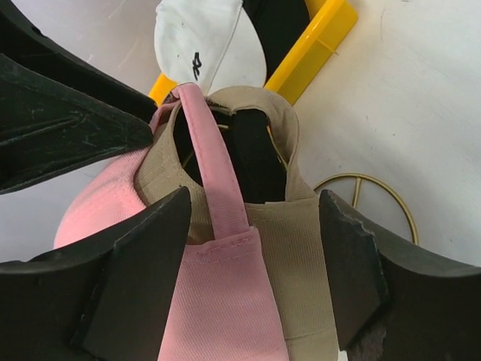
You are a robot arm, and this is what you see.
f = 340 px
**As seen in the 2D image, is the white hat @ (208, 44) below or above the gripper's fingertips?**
above

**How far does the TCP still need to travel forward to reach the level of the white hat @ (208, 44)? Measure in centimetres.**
30.7

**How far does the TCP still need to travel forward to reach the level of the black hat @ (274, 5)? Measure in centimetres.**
32.5

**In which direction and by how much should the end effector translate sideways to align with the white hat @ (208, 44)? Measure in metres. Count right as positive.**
-0.074

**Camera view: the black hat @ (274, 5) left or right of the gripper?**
right

